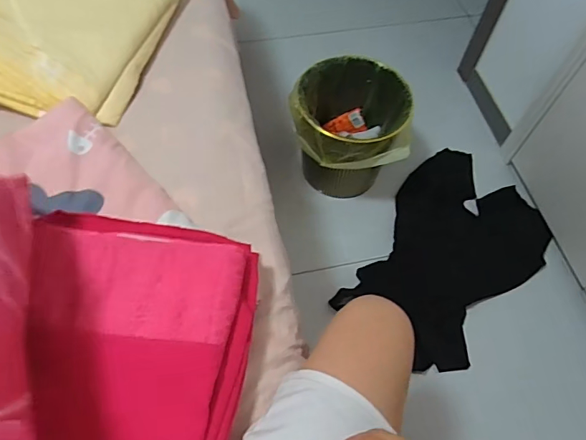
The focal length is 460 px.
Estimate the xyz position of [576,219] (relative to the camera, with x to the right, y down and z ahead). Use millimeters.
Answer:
(638, -1, 1035)

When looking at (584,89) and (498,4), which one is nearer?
(584,89)

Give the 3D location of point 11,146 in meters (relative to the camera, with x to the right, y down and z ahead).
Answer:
(-0.370, -0.097, 0.604)

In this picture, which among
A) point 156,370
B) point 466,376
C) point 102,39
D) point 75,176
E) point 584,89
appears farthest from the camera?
point 466,376

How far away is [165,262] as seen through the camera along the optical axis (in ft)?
1.670

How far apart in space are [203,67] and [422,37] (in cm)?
88.7

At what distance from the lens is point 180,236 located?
542 millimetres

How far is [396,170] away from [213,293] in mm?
819

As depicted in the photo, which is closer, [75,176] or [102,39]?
[75,176]

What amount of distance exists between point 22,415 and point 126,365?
119 millimetres

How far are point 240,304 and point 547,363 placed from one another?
812 millimetres

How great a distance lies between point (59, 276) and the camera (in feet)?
1.616

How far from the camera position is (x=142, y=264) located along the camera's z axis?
51.0cm

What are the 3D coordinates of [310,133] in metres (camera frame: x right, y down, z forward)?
(0.037, -0.184, 0.979)

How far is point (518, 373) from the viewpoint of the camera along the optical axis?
3.317 feet

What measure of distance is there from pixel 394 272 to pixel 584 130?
49.5cm

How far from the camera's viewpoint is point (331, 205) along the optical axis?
1.213m

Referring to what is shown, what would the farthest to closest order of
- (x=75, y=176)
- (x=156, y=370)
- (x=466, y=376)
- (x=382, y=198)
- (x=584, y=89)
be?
(x=382, y=198) > (x=466, y=376) > (x=584, y=89) > (x=75, y=176) > (x=156, y=370)

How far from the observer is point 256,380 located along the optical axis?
1.688 feet

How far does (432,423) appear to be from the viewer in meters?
0.925

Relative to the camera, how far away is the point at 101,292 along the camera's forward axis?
49.1cm

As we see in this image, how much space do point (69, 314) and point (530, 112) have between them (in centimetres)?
110.2

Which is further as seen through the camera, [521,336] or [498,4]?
[498,4]
